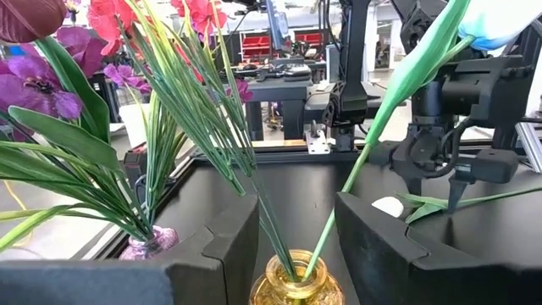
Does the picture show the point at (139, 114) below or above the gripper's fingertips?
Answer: The point at (139, 114) appears above the gripper's fingertips in the picture.
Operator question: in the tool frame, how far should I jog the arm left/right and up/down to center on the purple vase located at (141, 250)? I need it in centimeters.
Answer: You'd move 14.3 centimeters left and 12.8 centimeters down.
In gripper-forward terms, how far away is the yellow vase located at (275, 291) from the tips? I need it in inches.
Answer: Still 2.3 inches.
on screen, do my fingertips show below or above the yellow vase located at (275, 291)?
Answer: The fingertips appear above the yellow vase located at (275, 291) in the picture.
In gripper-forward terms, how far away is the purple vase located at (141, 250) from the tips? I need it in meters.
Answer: About 0.128 meters, forward only.
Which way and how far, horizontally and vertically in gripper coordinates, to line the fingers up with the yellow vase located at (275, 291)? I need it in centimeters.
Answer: Shift 0.9 centimeters left and 10.7 centimeters down.
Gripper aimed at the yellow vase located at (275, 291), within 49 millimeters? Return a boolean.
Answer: false
